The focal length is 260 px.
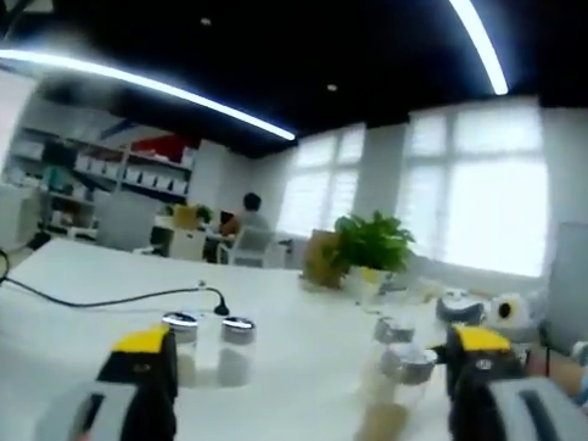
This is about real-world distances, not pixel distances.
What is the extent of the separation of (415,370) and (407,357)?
0.059 feet

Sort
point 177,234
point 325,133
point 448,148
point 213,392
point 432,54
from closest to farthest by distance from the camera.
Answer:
point 213,392 < point 432,54 < point 448,148 < point 177,234 < point 325,133

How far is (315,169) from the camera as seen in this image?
4.021 meters

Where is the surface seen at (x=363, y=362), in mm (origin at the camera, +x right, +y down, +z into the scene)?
(126, 269, 414)

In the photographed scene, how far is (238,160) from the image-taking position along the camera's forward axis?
5.468 metres

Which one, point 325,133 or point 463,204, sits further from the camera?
point 325,133

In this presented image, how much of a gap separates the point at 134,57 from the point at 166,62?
51.2 cm

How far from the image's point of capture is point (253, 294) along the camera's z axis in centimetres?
80.2

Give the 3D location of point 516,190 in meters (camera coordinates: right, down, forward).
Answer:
(2.005, -0.274, 1.637)

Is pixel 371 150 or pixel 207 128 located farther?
pixel 207 128

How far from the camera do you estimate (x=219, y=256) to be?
9.613 feet

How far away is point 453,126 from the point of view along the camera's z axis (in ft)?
7.418

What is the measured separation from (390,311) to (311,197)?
320.7 centimetres

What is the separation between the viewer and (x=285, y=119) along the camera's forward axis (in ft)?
13.295

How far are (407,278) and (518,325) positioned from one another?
118.2cm

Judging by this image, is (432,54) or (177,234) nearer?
(432,54)

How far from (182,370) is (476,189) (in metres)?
2.621

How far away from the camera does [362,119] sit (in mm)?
3306

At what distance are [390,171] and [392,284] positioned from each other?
1.994 meters

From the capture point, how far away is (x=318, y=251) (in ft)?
3.893

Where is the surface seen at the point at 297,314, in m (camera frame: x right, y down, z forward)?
(0.007, 0.260, 0.670)

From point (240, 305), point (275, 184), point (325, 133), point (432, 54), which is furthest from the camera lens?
point (275, 184)

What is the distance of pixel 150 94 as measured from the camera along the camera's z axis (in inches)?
148.43
